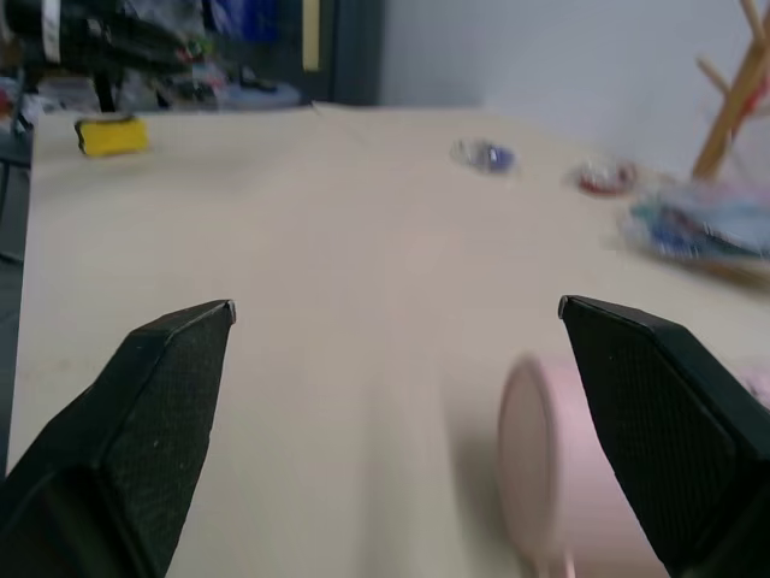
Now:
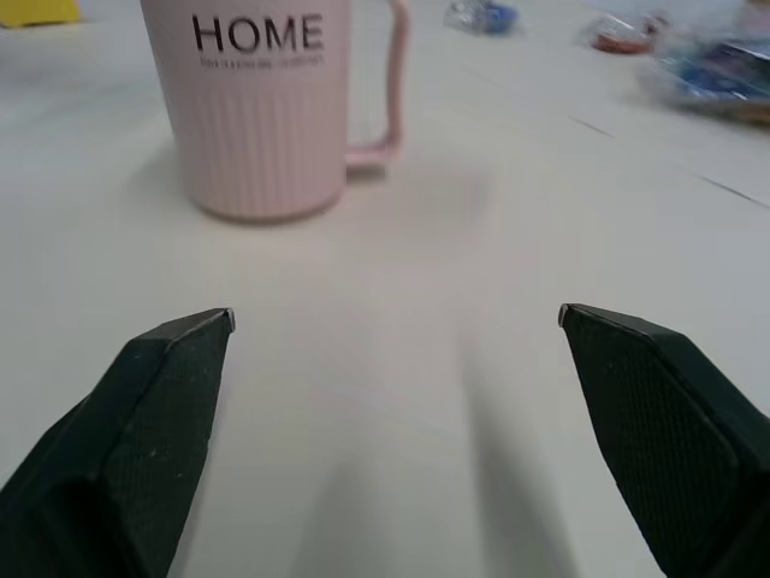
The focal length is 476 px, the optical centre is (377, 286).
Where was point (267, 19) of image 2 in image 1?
moved
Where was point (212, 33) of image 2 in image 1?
moved
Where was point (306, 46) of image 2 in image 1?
moved
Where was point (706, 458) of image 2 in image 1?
on the gripper
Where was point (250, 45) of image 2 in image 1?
moved
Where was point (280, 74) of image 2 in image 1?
moved
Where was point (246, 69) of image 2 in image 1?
moved
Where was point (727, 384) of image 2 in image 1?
on the gripper
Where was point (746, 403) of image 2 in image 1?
on the gripper
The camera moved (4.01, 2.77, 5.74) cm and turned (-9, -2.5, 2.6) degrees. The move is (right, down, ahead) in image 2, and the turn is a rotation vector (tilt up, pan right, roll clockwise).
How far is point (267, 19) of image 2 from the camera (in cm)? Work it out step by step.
Same point in image 1: it moved, so can't triangulate
Depth by eye ≈ 15.0 cm
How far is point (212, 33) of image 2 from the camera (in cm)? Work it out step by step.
Same point in image 1: it moved, so can't triangulate
Depth by eye ≈ 15.1 cm
